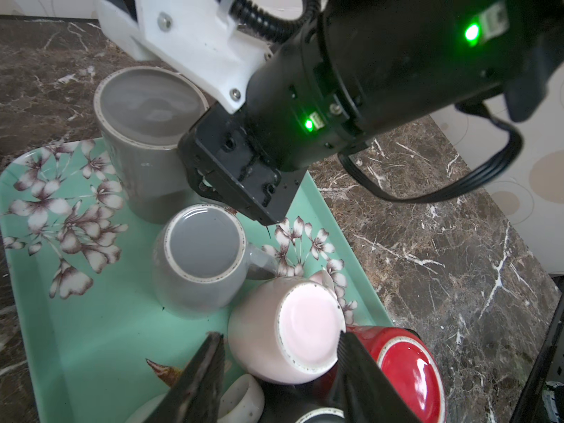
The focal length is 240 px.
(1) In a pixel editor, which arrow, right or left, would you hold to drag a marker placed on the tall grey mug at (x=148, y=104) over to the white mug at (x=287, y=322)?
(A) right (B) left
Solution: (A) right
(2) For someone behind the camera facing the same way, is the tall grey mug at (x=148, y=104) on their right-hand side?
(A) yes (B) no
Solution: (B) no
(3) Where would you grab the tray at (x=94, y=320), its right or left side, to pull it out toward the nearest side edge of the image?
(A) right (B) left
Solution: (B) left
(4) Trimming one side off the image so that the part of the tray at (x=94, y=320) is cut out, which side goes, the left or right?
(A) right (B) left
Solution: (B) left
